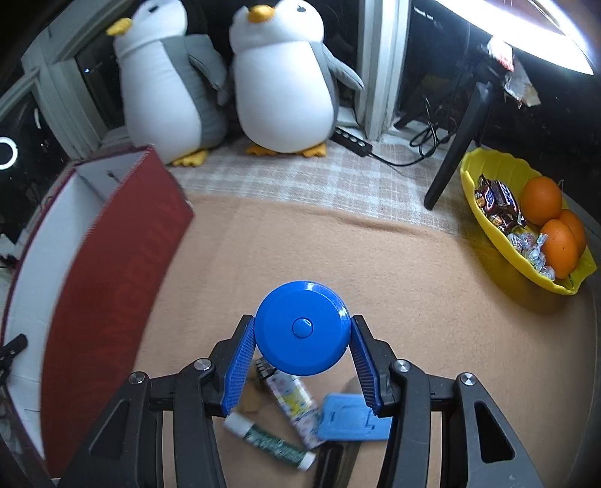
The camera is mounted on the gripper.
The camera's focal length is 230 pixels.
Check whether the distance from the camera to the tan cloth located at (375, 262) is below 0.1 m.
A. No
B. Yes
A. No

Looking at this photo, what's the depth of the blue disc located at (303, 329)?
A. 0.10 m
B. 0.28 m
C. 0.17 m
A. 0.10 m

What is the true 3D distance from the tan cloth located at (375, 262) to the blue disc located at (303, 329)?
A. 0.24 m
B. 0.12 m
B. 0.12 m

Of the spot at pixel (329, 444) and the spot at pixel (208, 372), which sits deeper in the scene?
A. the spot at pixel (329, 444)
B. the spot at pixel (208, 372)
A. the spot at pixel (329, 444)

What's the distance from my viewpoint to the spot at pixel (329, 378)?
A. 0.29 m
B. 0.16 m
B. 0.16 m

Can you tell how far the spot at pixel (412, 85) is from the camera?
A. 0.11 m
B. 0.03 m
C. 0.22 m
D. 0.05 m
C. 0.22 m

